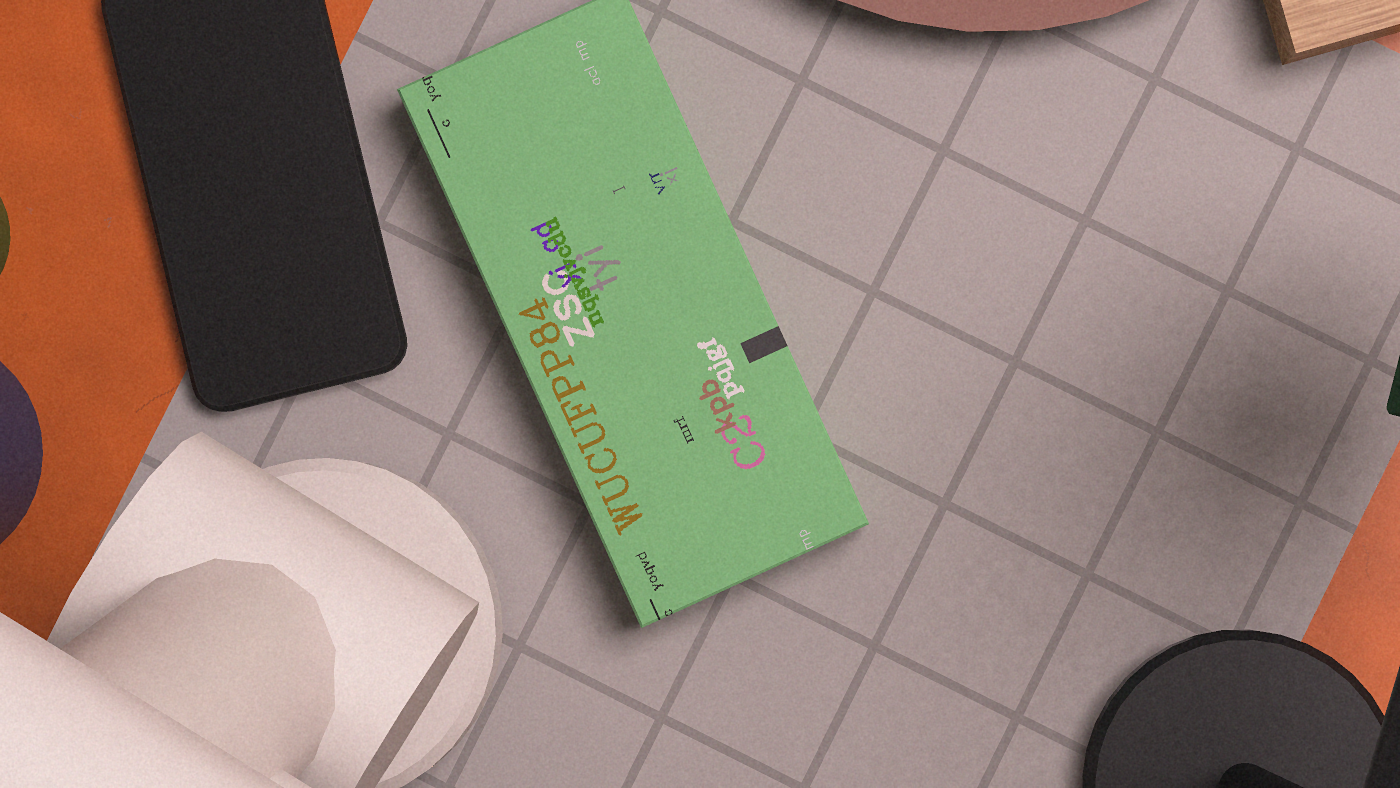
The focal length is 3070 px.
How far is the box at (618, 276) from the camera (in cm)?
97.8
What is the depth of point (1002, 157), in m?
1.00
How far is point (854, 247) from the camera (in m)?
1.00
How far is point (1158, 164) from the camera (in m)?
1.00
